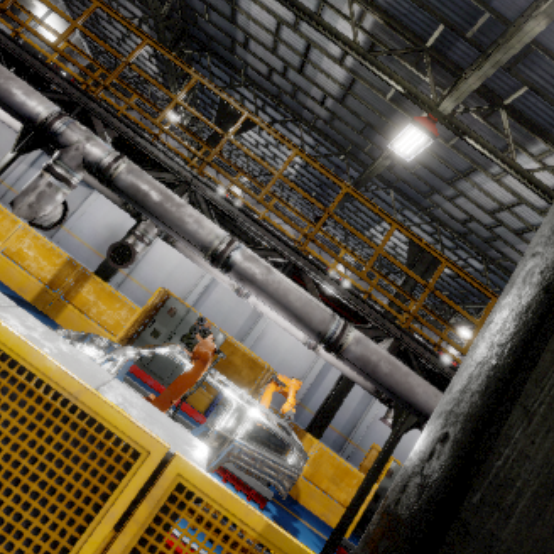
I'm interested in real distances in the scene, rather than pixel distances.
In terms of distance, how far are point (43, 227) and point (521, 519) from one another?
7.94 m

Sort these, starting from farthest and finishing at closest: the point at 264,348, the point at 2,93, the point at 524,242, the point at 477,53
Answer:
the point at 264,348 > the point at 524,242 > the point at 477,53 > the point at 2,93

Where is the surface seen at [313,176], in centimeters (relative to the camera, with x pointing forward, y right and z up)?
(2210, 159, 430)

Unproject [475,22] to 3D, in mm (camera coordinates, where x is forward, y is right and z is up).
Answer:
(8471, 3462, 4409)

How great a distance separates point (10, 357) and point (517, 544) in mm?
2217

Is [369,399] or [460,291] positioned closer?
[460,291]

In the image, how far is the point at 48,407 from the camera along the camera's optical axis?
2864 millimetres

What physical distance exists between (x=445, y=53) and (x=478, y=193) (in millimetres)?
5336

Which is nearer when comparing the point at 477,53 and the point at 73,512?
the point at 73,512

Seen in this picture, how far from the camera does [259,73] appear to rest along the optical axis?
16.2 meters

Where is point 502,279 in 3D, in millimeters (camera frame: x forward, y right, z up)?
(18588, 7953, 3)

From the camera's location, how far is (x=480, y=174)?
517 inches

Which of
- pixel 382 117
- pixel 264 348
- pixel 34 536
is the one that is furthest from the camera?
pixel 264 348

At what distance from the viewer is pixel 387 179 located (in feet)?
57.1

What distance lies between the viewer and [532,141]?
10463mm

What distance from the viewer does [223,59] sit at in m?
17.1

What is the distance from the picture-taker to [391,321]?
843 centimetres

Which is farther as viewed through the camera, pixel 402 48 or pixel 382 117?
pixel 382 117

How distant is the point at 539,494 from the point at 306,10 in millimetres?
9853

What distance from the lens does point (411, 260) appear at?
17.4 meters

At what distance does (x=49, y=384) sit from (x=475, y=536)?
1962 mm

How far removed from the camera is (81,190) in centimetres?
3177

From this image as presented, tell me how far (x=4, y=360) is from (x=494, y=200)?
13201mm
